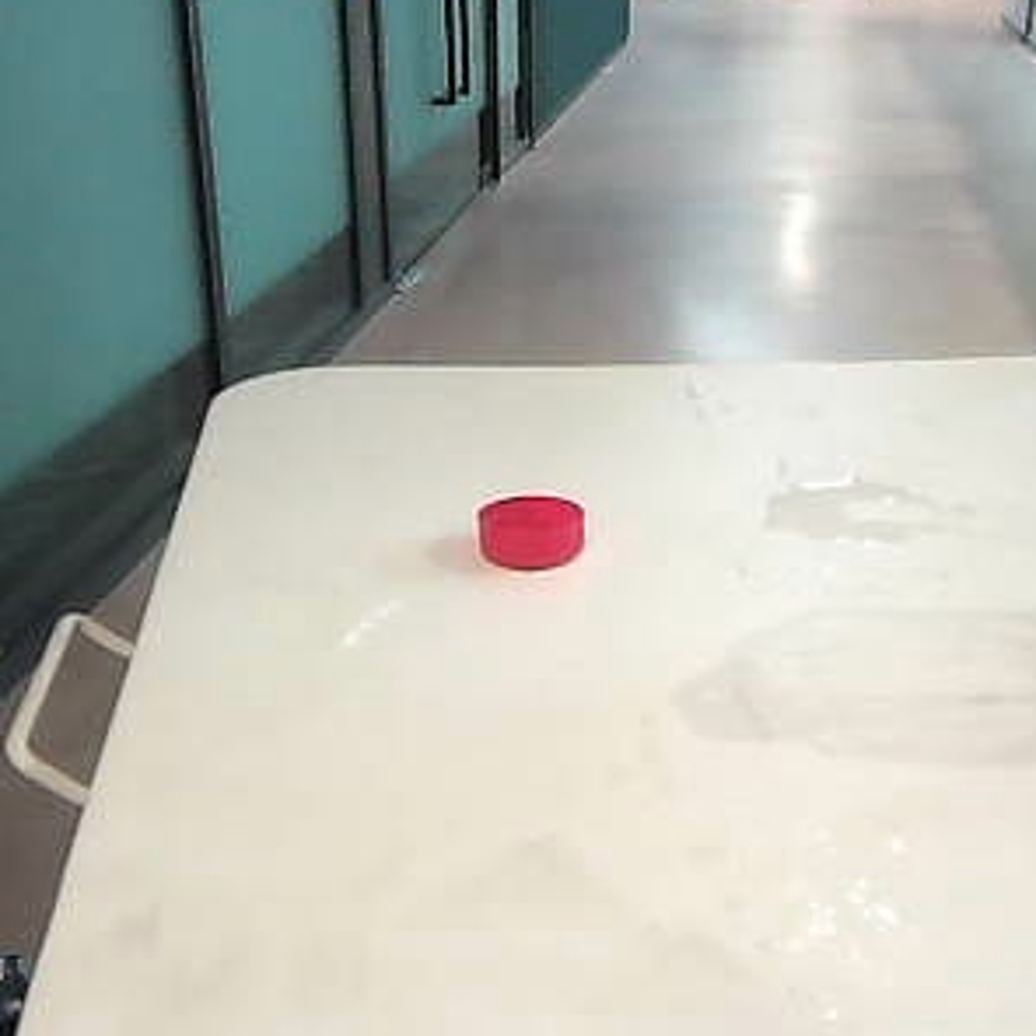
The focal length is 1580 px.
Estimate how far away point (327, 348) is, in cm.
307.6
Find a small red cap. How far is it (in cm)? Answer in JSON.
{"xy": [537, 530], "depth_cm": 47.6}
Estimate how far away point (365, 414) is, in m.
0.613
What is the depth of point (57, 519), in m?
2.250
